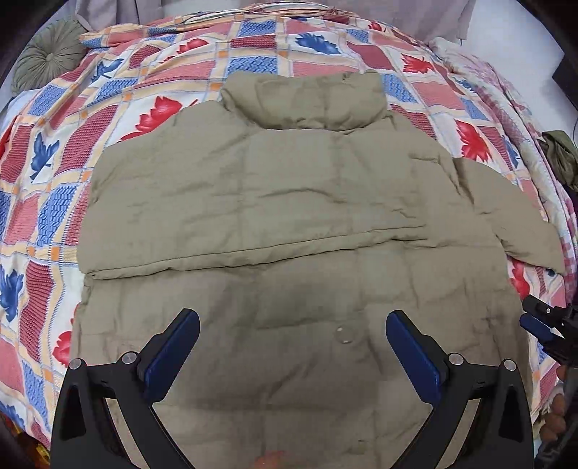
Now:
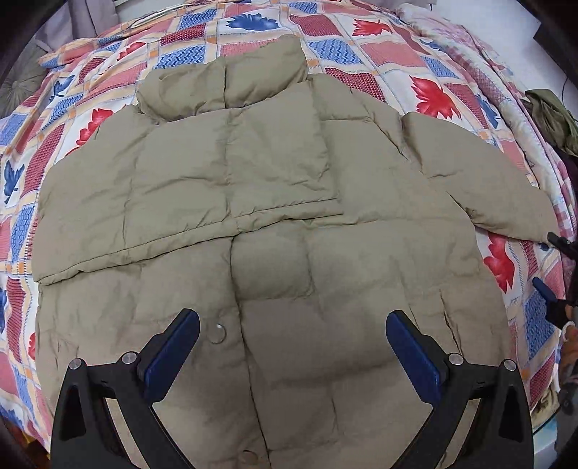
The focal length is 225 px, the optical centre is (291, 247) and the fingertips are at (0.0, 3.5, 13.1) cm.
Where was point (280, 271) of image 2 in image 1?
[393, 282]
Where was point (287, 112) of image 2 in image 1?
[380, 145]
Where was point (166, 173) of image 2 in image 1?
[282, 180]
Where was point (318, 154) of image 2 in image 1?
[411, 188]
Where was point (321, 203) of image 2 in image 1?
[415, 229]
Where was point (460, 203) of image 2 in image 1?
[497, 235]
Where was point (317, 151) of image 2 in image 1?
[411, 186]
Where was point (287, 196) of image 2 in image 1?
[393, 220]
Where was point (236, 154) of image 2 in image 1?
[344, 176]
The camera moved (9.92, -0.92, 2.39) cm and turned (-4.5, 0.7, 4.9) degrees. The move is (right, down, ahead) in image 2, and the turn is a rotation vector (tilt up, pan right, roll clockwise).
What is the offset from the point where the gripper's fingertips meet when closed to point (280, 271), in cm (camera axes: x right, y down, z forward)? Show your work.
Same point in image 1: (393, 282)
Lens distortion: too large to triangulate
Estimated depth ≈ 16.5 cm
Right of the camera = (x - centre x) * depth / focal length = (280 - 291) * 16.5 / 225 = -0.8 cm
Down from the camera = (y - centre y) * depth / focal length = (271 - 247) * 16.5 / 225 = 1.8 cm
Offset = (right, down, depth) - fingertips = (-0.8, 1.8, 16.5) - (0.0, 3.5, 13.1) = (-0.8, -1.7, 3.4) cm
Between the fingers? no
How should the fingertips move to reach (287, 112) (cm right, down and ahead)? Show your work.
Same point in image 1: (380, 145)
Lens distortion: too large to triangulate
Estimated depth ≈ 20.8 cm
Right of the camera ≈ -0.4 cm
Down from the camera ≈ -14.4 cm
Offset = (right, down, depth) - fingertips = (-0.4, -14.4, 20.8) - (0.0, 3.5, 13.1) = (-0.4, -17.9, 7.7) cm
Between the fingers? no
